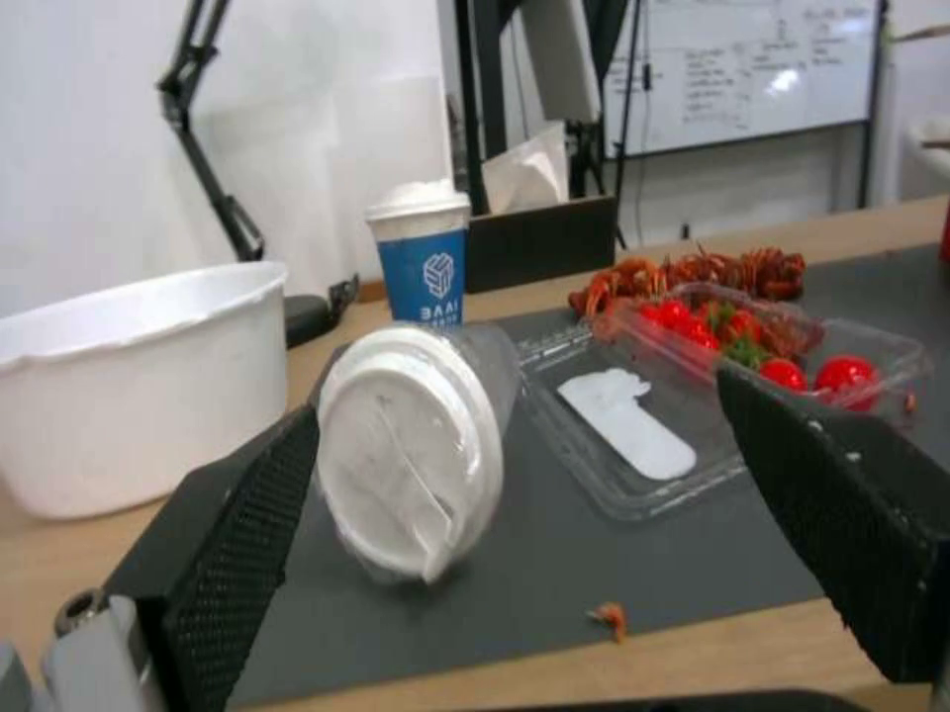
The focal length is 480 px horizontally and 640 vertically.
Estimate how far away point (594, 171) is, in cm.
200.5
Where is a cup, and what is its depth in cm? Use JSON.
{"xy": [421, 221], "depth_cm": 38.0}
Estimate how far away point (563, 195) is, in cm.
71.0
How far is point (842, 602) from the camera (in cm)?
8.2
